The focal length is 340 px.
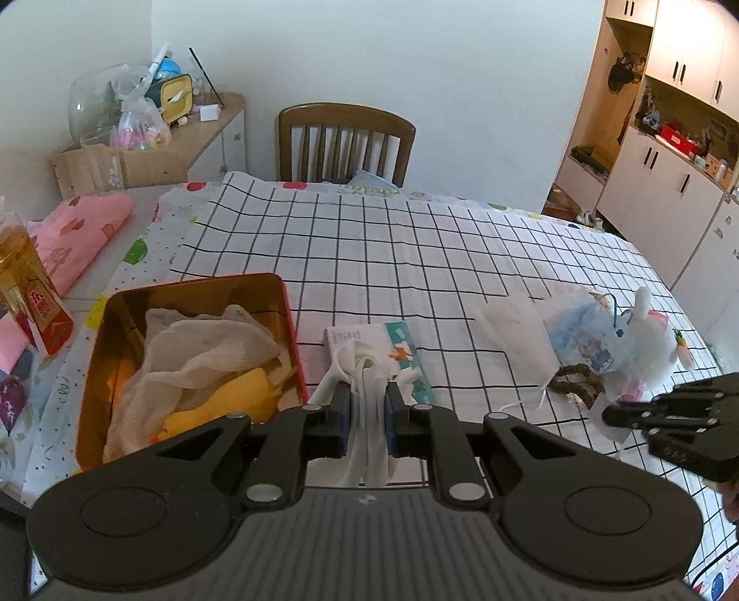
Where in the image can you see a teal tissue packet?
(406, 360)

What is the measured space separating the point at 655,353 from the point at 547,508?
40.2 cm

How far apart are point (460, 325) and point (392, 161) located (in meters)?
0.880

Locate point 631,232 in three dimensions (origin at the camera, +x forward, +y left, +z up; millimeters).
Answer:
(1965, -1971, 559)

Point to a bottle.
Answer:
(27, 296)

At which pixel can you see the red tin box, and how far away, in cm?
(288,319), 28.7 cm

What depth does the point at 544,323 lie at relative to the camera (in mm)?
390

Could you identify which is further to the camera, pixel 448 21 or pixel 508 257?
pixel 448 21

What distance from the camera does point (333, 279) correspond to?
0.421 metres

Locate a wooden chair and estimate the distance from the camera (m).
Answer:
(344,138), 1.097 m

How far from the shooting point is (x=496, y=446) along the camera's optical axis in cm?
8.0

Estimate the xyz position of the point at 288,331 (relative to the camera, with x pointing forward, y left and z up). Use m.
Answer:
(0.306, 0.069, -0.021)

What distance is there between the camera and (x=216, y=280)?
309 mm

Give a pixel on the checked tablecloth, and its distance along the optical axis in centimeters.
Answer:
(392, 259), 46.4 centimeters

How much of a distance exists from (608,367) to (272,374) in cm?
37.7

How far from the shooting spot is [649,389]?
0.318m

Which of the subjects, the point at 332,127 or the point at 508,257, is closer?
the point at 508,257

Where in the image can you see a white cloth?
[369,444]

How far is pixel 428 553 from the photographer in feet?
0.146

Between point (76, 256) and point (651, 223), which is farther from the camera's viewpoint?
point (651, 223)

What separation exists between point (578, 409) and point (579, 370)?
47 mm

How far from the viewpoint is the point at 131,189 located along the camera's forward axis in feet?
1.769

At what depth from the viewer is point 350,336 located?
13.09 inches
